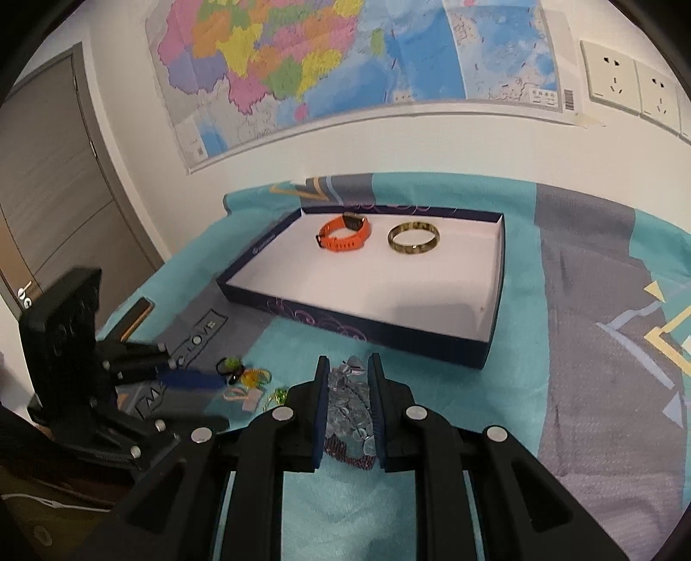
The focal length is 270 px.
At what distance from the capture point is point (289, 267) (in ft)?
1.067

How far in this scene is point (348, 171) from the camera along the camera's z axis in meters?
0.425

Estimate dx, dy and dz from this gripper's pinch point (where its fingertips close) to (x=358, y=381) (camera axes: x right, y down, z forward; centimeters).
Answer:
(0.5, 0.6, 0.1)

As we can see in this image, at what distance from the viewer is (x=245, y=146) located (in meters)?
0.489

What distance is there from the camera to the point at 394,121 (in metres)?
0.323

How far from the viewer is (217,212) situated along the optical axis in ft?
2.390

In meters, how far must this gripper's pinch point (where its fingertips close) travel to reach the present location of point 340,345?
0.090

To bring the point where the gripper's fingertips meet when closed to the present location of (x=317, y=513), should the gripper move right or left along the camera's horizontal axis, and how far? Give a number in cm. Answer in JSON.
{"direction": "left", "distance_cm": 1.9}

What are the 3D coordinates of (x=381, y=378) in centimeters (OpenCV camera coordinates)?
(1.3, 3.1, 9.8)

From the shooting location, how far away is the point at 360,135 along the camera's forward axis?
14.41 inches

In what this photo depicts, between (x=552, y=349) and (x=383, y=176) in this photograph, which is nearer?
(x=552, y=349)

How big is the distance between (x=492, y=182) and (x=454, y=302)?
8.37 inches

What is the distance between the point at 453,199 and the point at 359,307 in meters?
0.229

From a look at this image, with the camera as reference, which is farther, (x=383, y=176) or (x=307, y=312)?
(x=383, y=176)

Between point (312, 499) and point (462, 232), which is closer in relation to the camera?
point (312, 499)

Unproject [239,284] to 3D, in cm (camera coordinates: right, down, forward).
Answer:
(-13.5, -1.8, 31.5)

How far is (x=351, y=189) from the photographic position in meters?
0.423

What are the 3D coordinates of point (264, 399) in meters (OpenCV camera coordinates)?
(-0.066, 0.082, 0.196)

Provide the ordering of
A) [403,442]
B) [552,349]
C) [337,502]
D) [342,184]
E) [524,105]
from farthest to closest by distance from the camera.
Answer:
[342,184] → [524,105] → [552,349] → [337,502] → [403,442]

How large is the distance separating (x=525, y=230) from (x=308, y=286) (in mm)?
265

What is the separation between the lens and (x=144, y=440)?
110 millimetres

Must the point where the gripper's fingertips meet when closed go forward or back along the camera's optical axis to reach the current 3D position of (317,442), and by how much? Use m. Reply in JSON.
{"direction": "back", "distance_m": 0.057}

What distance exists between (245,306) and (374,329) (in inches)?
6.76

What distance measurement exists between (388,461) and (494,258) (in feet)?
0.806

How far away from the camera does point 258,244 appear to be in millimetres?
344

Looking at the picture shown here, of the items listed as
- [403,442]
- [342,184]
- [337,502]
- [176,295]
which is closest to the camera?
[403,442]

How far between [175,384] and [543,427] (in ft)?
0.895
